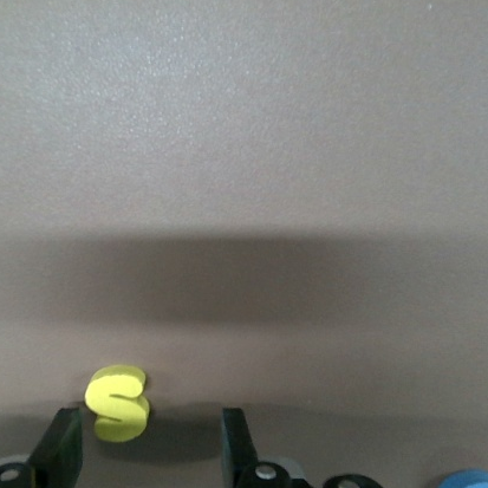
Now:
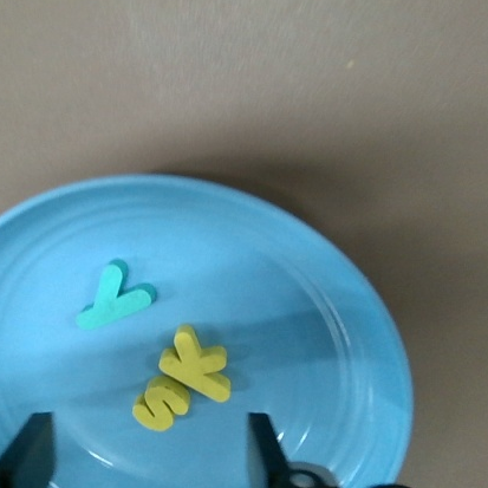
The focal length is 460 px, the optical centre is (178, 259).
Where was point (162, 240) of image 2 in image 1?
out of view
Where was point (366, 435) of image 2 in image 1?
out of view
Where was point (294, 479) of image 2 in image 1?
on the gripper
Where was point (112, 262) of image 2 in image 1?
out of view
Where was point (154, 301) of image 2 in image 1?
out of view
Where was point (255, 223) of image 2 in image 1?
out of view
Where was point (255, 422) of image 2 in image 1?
on the gripper
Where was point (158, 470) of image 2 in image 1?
out of view
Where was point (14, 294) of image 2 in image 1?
out of view
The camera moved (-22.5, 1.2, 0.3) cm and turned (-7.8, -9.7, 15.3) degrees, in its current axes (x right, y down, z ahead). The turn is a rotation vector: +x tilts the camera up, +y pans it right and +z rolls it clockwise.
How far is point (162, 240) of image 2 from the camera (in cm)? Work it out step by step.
Match in image 1: out of view, so can't triangulate
Depth ~ 17.8 cm
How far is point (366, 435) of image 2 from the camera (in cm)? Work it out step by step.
Match in image 1: out of view, so can't triangulate
Depth ~ 18.6 cm
